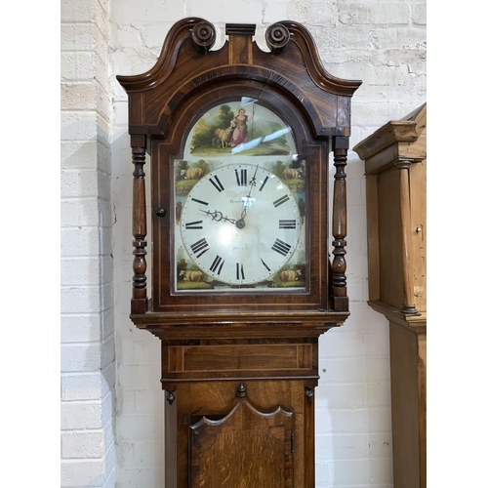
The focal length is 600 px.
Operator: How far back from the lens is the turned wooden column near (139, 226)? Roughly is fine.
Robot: The camera is 145 cm from the turned wooden column near (139, 226).
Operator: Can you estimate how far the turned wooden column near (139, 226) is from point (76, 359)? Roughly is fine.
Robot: About 43 cm.
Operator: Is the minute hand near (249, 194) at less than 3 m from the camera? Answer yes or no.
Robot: Yes
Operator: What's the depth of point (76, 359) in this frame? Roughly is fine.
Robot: I'd say 161 cm.
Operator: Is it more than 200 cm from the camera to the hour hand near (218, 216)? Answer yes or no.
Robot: No
